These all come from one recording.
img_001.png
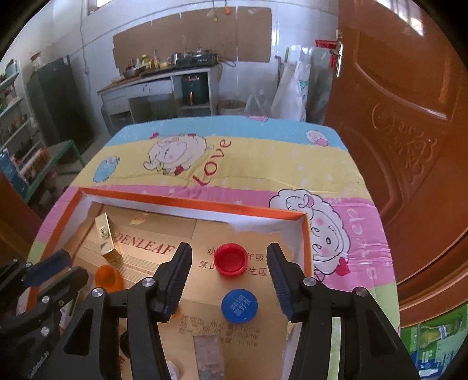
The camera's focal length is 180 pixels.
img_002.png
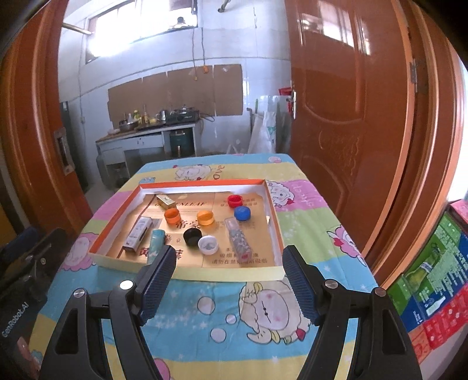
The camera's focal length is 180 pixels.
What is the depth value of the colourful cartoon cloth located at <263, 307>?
It's about 0.185 meters away.
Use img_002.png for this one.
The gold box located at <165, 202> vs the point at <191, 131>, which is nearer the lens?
I'd say the gold box located at <165, 202>.
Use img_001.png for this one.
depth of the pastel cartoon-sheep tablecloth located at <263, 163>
Roughly 0.261 meters.
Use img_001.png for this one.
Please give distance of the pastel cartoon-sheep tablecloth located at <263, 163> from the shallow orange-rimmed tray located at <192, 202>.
About 0.133 meters, straight-line.
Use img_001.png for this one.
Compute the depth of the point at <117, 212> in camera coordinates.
Roughly 0.203 meters from the viewpoint.
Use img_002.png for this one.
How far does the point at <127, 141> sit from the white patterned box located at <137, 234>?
Roughly 1.756 meters in a straight line.
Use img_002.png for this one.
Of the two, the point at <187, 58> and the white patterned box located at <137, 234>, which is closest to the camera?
the white patterned box located at <137, 234>
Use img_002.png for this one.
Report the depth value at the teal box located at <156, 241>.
The teal box located at <156, 241> sits about 0.265 meters away.
